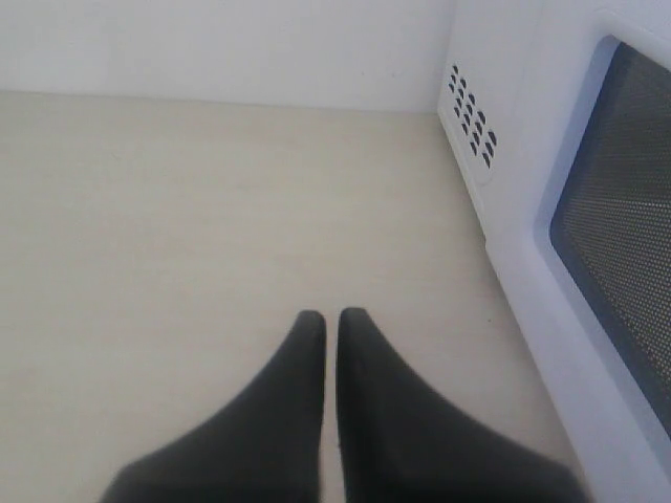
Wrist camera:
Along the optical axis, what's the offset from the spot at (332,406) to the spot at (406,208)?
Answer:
15.0 inches
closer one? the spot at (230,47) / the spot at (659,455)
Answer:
the spot at (659,455)
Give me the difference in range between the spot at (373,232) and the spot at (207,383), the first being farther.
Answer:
5.4 inches
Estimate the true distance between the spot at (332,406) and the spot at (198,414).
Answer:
8.5 inches
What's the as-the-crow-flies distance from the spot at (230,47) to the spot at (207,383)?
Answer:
16.9 inches
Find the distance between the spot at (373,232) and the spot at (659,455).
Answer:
11.0 inches
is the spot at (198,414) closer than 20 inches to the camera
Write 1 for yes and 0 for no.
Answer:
1
